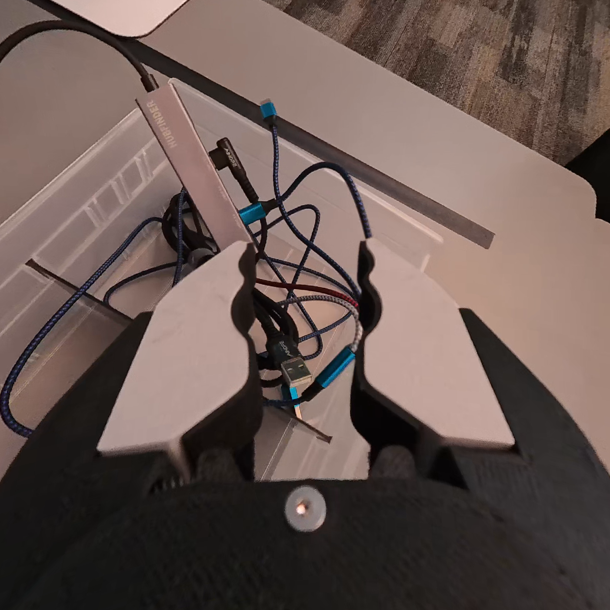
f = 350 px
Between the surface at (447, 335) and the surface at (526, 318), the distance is 0.328 m.
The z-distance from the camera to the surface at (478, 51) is 1.597 m.
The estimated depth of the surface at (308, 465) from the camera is 0.251 m.
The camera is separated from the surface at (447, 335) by 0.086 m.
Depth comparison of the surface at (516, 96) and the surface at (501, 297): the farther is the surface at (516, 96).
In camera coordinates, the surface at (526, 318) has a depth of 0.353 m.
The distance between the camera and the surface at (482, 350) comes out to 0.082 m.
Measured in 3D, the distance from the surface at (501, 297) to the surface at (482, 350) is 0.316 m.
